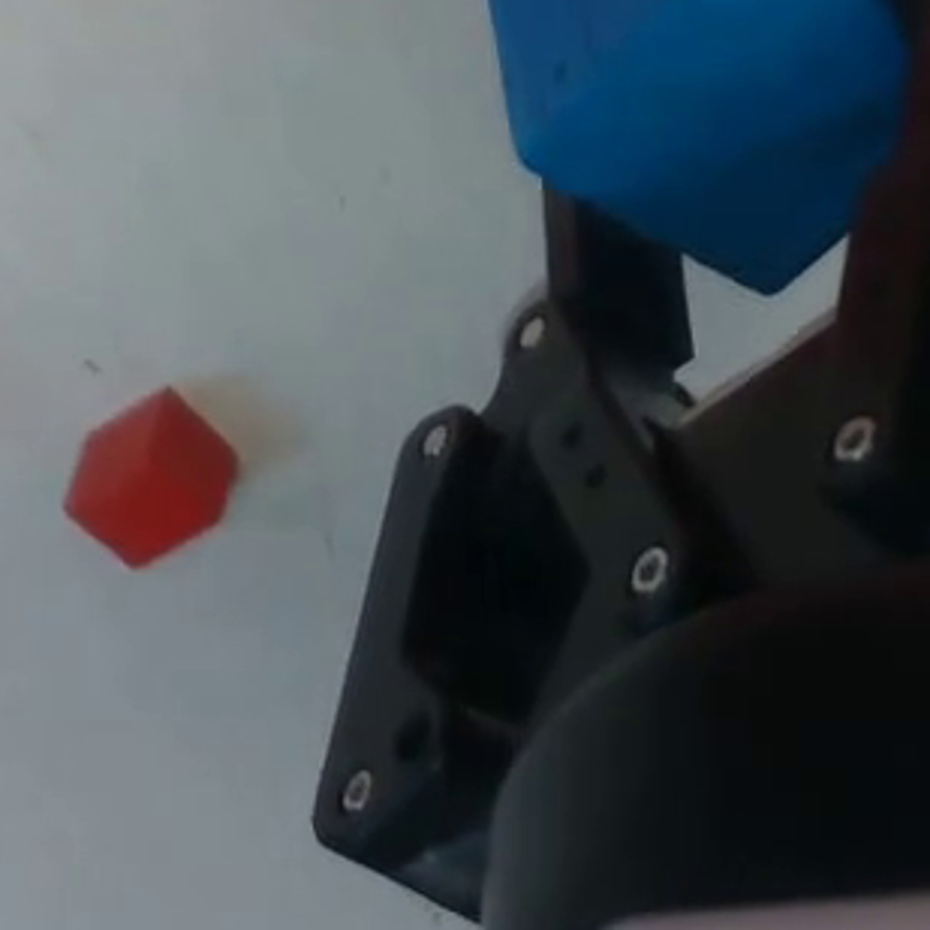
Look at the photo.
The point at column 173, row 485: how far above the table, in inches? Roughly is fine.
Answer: 1 in
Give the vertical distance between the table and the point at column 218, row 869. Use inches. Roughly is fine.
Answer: 0 in
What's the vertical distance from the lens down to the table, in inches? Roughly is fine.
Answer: 15 in
